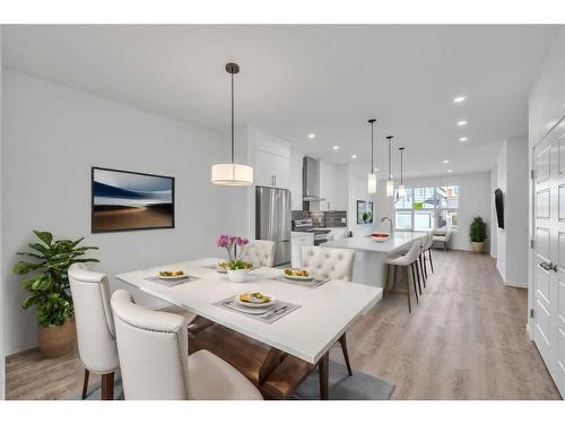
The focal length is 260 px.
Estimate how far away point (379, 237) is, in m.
4.29
